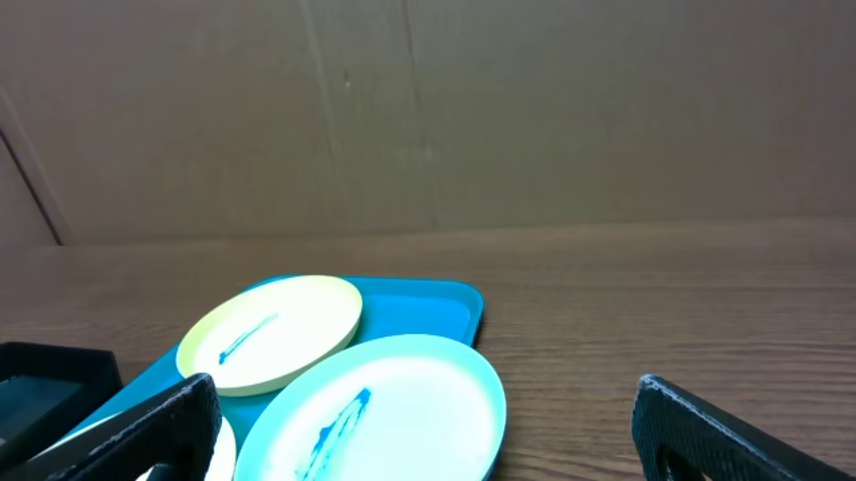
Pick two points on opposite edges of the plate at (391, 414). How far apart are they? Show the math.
True size ≈ 17.4 cm
Opposite edges: (268, 407), (504, 407)
Apparent size = 504 - 268 = 236 px
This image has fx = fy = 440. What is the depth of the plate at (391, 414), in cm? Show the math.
Depth = focal length × true size / apparent size = 440 × 17.4 / 236 = 32.4 cm
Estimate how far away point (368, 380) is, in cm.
35.7
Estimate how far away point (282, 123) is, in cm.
64.9
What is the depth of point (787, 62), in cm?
46.1
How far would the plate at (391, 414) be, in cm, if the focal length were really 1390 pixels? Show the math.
Depth = focal length × true size / apparent size = 1390 × 17.4 / 236 = 102.5 cm
